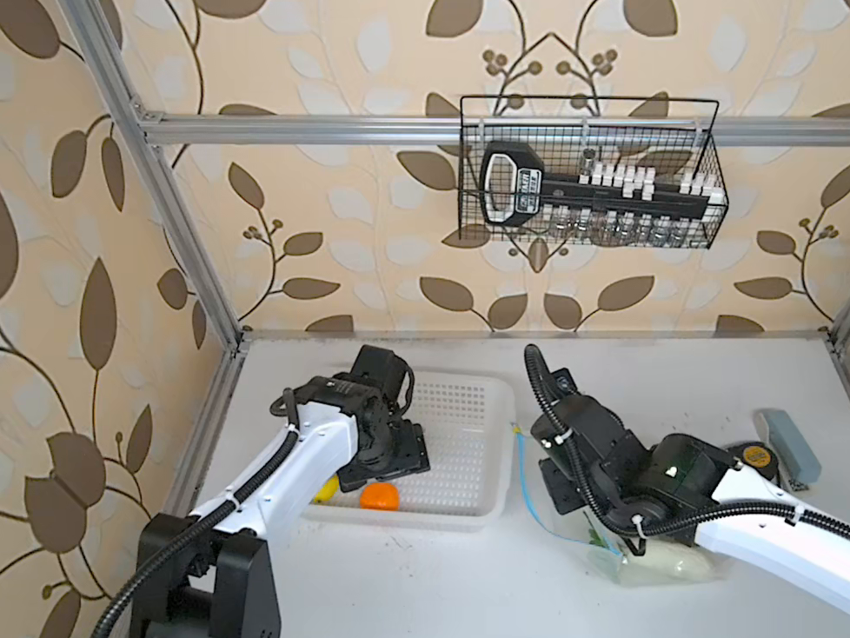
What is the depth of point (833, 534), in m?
0.468
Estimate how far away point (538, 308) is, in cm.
122.3
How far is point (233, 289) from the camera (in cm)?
119.1
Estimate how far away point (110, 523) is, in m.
0.900
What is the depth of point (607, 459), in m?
0.558
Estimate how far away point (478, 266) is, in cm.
114.1
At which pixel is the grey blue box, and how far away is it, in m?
(797, 454), 0.989 m
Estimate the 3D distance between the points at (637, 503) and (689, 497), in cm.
4.3
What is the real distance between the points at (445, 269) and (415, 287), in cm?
7.3
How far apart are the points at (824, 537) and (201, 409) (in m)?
1.060
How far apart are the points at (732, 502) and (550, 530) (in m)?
0.321
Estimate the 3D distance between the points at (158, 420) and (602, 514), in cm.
77.8
